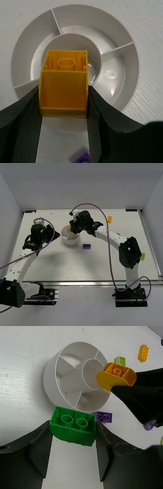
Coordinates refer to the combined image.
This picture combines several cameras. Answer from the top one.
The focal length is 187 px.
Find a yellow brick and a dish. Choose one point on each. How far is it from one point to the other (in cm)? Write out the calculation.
Yellow brick: pixel (63, 87), depth ≈ 12.6 cm
Dish: pixel (78, 16), depth ≈ 25.1 cm
Difference in the image plane ≈ 8.4 cm
Depth difference = 25.1 − 12.6 = 12.5 cm
Total distance = √(difference in the image plane² + depth difference²) = √(8.4² + 12.5²) = 15.1 cm
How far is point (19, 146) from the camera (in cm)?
7.8
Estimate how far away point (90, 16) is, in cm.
24.3
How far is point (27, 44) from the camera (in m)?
0.253
